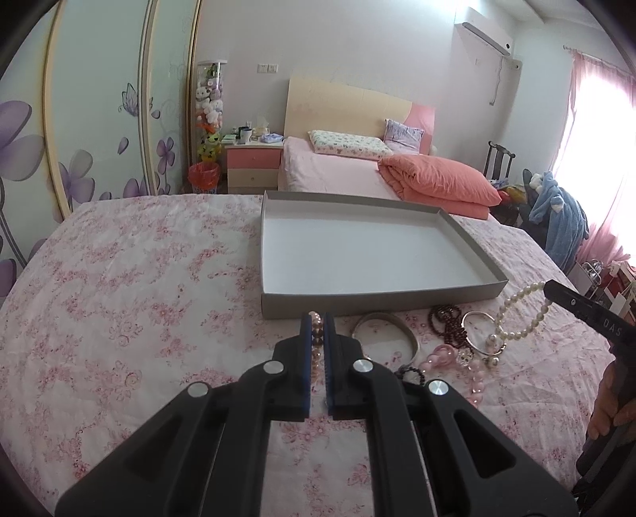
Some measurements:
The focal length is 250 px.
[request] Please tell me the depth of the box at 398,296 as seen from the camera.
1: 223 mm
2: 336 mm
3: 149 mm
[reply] 1: 223 mm
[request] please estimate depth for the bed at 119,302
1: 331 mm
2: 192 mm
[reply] 2: 192 mm
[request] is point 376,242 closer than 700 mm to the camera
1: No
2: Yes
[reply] 2: Yes
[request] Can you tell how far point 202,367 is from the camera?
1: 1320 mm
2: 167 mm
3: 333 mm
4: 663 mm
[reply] 2: 167 mm
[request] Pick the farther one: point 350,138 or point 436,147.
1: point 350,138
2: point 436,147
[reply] 2: point 436,147
